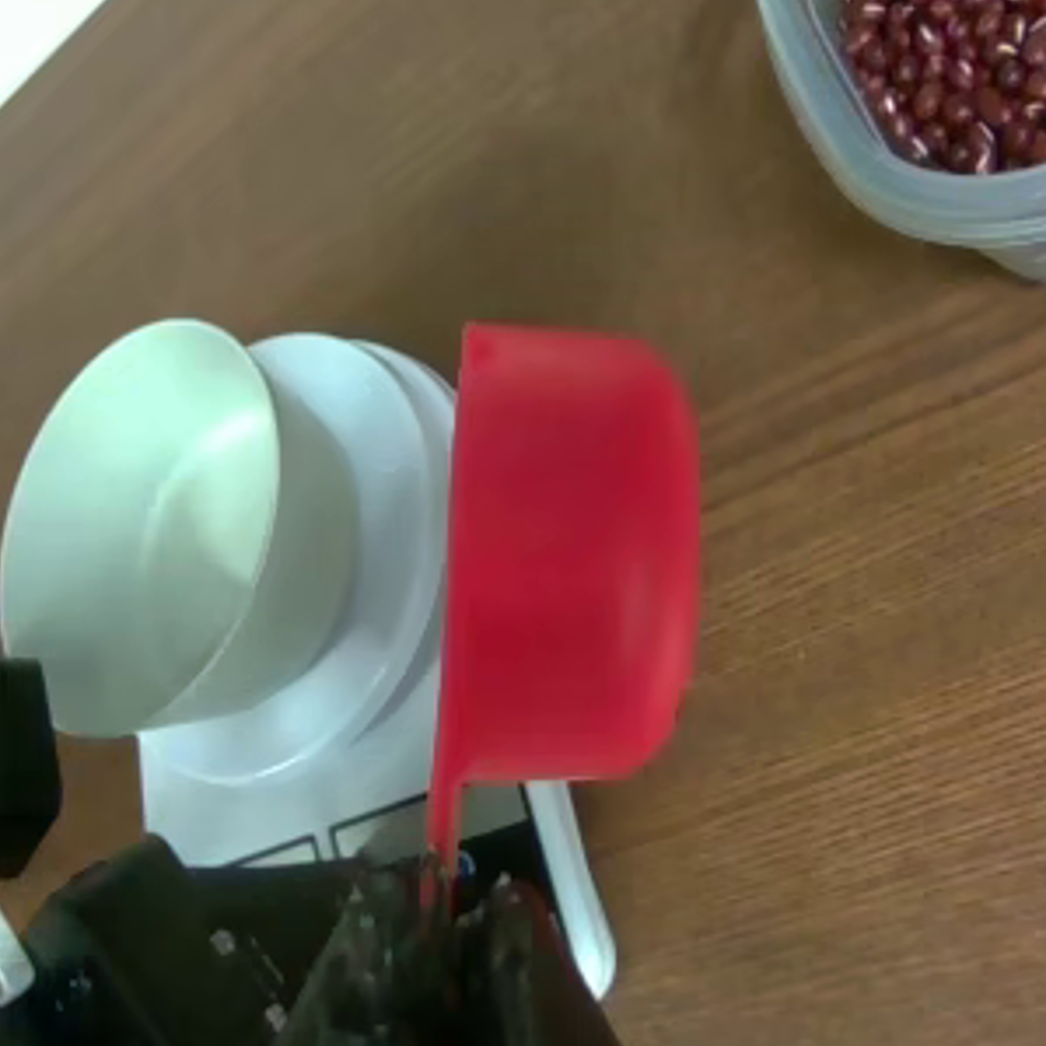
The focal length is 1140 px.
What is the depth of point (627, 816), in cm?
30.0
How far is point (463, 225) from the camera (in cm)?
39.0
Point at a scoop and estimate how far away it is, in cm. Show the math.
Pixel: (571, 533)
Opposite edges: (446, 597), (694, 614)
Apparent span = √((694 - 446)² + (614 - 597)²) = 249 px
Real span ≈ 2.2 cm
Distance = focal length · real span / apparent span = 1140 · 2.2 / 249 = 10.1 cm
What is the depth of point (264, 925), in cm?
25.8
